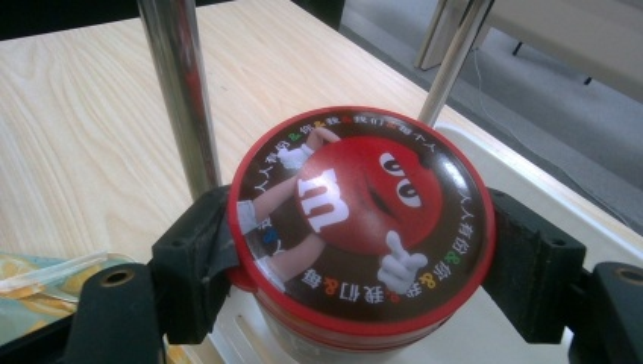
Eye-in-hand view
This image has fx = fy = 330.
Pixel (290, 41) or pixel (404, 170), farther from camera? Pixel (290, 41).
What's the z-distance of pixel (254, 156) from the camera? 8.6 centimetres.
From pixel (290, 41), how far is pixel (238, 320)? 36.5 centimetres.
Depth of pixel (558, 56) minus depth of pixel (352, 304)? 141.6 centimetres.
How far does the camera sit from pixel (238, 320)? 20.6 centimetres.
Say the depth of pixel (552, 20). 144.6 centimetres.
